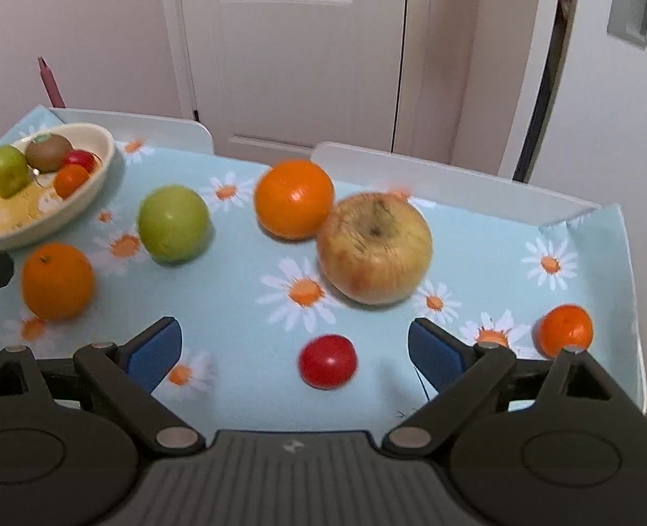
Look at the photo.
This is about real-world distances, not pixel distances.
1. Determine the distance from the spot at 17,178 to the spot at 175,87. Use a full sentence.
In the real scene, the spot at 17,178 and the spot at 175,87 are separated by 1.179 m, point to point.
2. What depth does the camera see the spot at 196,390 at? Use a full sentence.
By my estimate, the spot at 196,390 is 0.219 m from the camera.
3. Which is the more faraway one, the spot at 270,108 or the spot at 613,342? Use a full sentence.
Of the spot at 270,108 and the spot at 613,342, the more remote from the camera is the spot at 270,108.
